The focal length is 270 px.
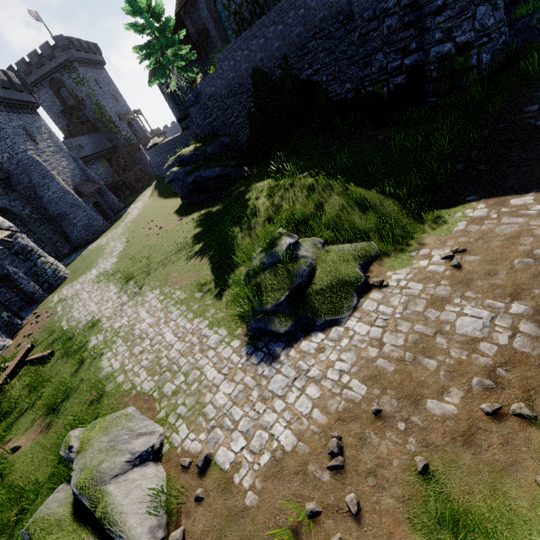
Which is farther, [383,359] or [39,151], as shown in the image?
[39,151]

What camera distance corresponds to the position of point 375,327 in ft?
19.7

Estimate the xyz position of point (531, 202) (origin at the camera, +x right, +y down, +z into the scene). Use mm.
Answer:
(6129, -1569, 6316)

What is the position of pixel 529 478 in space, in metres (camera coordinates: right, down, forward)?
(3.24, 2.60, 3.37)

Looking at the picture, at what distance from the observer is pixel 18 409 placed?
30.8 ft

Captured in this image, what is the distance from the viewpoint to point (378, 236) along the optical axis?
8.34 m

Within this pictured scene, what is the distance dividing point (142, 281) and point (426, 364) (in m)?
13.1

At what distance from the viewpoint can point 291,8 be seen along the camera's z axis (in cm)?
1325

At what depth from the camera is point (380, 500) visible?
379 cm

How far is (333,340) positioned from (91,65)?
6432 centimetres

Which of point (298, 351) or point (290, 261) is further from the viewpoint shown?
point (290, 261)

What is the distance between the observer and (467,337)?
4.91 m

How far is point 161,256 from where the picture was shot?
15.7 metres

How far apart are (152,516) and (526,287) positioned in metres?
7.86

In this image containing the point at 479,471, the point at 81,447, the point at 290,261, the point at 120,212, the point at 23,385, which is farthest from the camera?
the point at 120,212

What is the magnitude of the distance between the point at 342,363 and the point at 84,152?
48.6 meters

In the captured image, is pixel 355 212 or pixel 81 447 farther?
pixel 355 212

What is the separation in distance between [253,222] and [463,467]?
35.0 feet

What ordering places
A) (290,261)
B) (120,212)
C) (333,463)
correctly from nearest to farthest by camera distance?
(333,463), (290,261), (120,212)

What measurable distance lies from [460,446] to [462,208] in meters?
6.09

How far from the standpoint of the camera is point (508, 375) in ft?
14.1

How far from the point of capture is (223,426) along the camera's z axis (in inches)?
223

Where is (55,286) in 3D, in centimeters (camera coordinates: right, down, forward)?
(-1582, 121, 1989)
